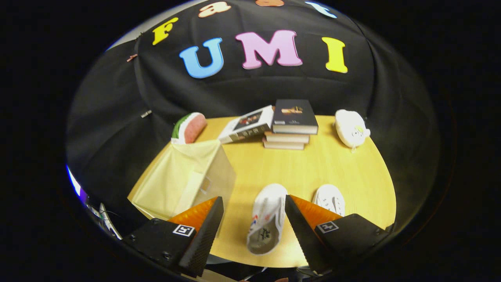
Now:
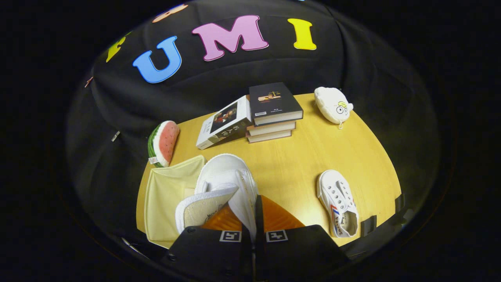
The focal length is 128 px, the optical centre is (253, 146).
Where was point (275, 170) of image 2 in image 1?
[279, 175]
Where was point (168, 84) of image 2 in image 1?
[207, 82]
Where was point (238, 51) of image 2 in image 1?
[274, 65]
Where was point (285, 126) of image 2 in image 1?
[299, 138]
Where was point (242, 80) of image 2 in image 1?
[272, 91]
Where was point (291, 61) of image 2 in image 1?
[321, 82]
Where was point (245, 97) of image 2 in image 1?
[270, 107]
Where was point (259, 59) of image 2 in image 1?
[291, 75]
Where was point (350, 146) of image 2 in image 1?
[357, 169]
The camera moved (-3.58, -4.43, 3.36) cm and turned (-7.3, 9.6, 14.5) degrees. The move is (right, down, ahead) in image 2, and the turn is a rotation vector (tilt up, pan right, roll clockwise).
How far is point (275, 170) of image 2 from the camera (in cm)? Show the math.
Match in image 1: (279, 175)
Lens distortion: too large to triangulate
Depth by eye ≈ 39.2 cm
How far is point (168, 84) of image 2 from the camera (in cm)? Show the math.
Match in image 1: (207, 82)
Lens distortion: too large to triangulate
Depth by eye ≈ 52.7 cm
